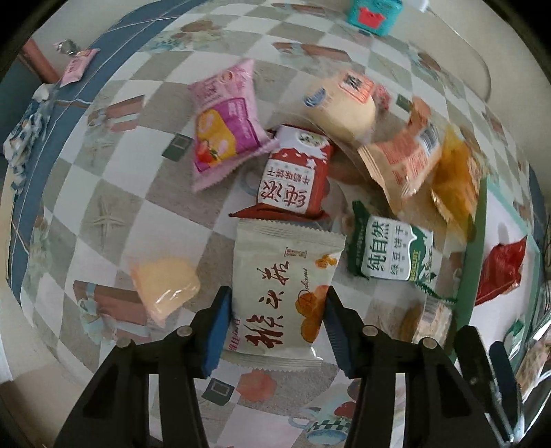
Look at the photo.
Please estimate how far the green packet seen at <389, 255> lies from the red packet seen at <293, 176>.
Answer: My estimate is 8.2 centimetres.
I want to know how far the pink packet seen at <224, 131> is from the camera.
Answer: Roughly 11.7 centimetres from the viewpoint.
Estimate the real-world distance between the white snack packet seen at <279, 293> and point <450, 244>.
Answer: Straight line: 18.1 centimetres.
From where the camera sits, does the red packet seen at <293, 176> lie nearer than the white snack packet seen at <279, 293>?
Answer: no
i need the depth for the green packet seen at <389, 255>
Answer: Somewhere near 12.6 centimetres.
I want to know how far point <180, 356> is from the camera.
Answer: It's 6.1 centimetres away.
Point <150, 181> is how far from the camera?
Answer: Roughly 14.7 centimetres.
